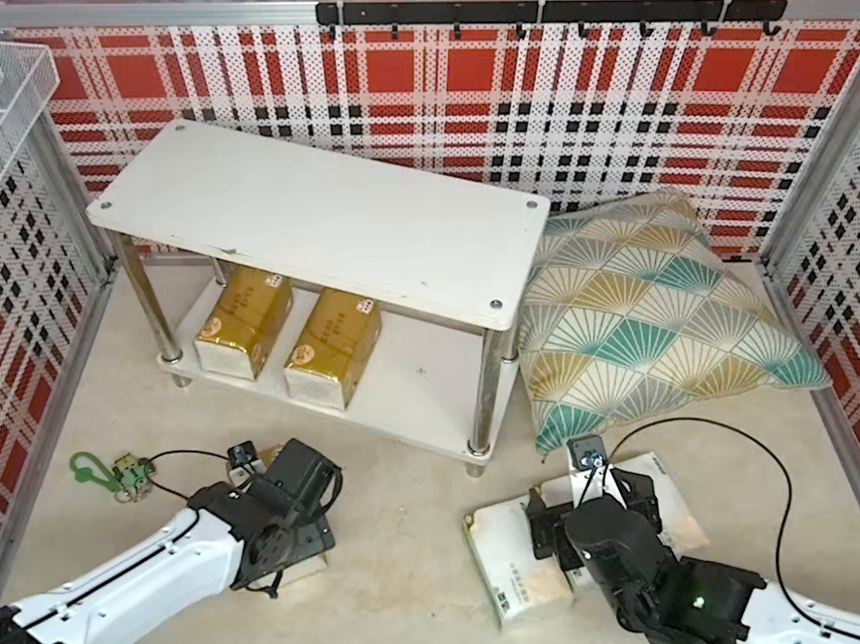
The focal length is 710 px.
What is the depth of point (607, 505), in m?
0.637
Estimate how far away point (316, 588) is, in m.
0.882
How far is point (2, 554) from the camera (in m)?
0.954
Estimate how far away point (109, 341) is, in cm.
114.8
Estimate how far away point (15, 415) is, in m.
1.015
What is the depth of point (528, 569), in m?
0.836
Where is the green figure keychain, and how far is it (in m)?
(130, 479), 0.953 m
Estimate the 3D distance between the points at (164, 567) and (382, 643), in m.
0.398
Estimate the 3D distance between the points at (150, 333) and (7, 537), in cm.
34.2
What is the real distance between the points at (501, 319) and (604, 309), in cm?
29.4
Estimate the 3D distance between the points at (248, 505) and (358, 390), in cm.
36.8
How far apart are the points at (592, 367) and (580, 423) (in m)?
0.072
